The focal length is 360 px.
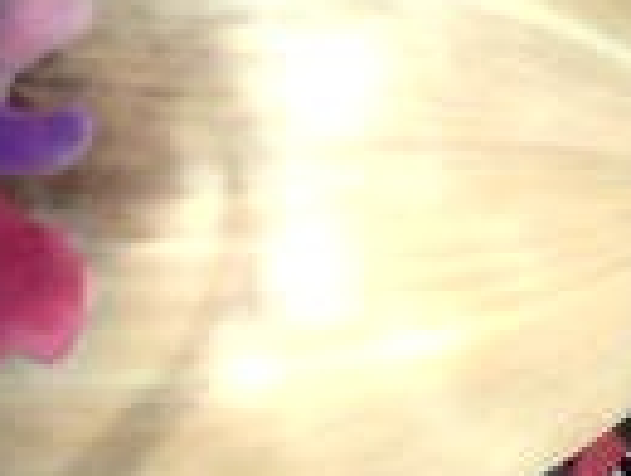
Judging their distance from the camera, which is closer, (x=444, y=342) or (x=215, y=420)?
(x=215, y=420)

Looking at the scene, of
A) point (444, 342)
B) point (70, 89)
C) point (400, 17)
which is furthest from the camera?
point (444, 342)

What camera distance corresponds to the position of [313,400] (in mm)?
149

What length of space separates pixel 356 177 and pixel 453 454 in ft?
0.579

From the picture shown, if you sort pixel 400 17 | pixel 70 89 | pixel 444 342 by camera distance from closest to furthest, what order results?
pixel 70 89
pixel 400 17
pixel 444 342

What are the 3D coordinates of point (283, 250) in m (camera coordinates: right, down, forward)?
(-0.011, 0.004, 0.126)

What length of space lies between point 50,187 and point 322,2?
107 millimetres

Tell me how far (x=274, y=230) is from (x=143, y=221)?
0.043m

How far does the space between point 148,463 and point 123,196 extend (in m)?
0.116

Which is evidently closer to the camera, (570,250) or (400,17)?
(400,17)

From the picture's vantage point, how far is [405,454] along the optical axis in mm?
179

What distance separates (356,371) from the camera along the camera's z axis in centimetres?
15.1

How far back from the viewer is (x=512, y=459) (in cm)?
22.1

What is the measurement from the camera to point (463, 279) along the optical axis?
15.4 centimetres

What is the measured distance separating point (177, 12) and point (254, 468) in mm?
183

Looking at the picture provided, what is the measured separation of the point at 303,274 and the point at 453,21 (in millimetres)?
112

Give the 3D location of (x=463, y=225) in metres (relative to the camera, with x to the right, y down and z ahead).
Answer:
(0.061, -0.004, 0.146)

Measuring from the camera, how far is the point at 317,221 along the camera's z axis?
12.7 centimetres

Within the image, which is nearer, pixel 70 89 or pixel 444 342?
pixel 70 89

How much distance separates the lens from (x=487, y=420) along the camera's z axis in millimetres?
193

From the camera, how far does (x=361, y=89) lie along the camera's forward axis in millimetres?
117

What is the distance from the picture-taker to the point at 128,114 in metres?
0.099

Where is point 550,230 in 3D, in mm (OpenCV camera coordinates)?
(118, 0, 165)
